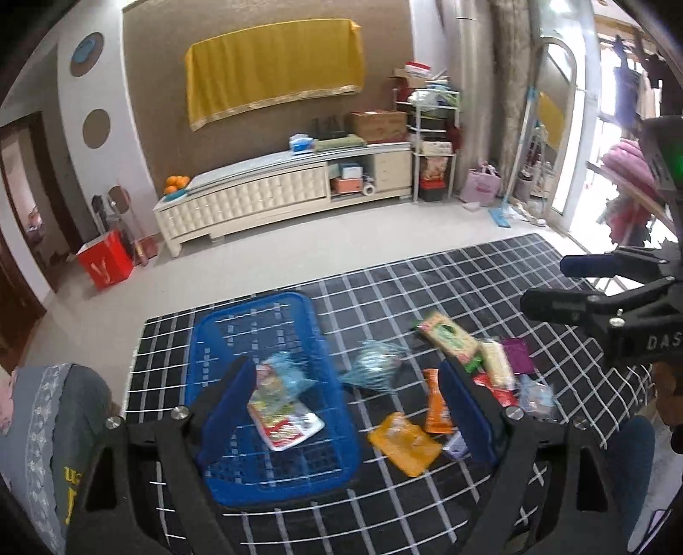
- the camera and point [422, 410] less than 190 mm apart? True or false?
- False.
- From this vantage point, how far off is the table at [469, 278]?
- The depth is 535 mm.
- How far does the camera sit from point [456, 404]?
- Close to 88 mm.
